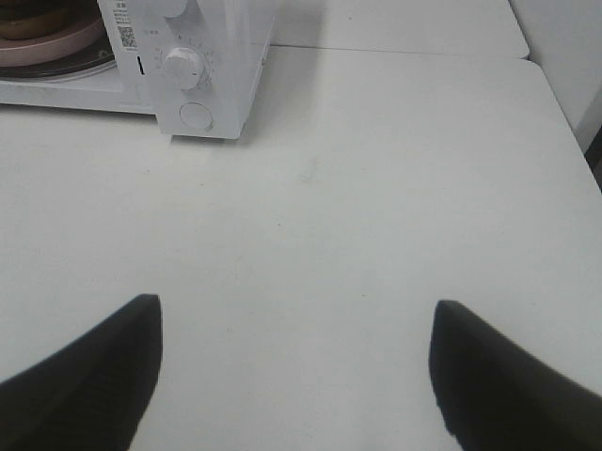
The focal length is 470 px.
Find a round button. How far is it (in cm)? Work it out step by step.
Position in the image: (195, 115)
Opposite edges: (181, 116), (211, 116)
Span in pixels = 211 − 181 = 30 px
Physical span ≈ 3.3 cm
Distance from the camera = focal length × physical span / span in pixels = 470 × 3.3 / 30 = 51.7 cm
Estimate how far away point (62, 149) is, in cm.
53.7
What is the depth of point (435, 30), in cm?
72.4
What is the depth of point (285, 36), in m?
0.712
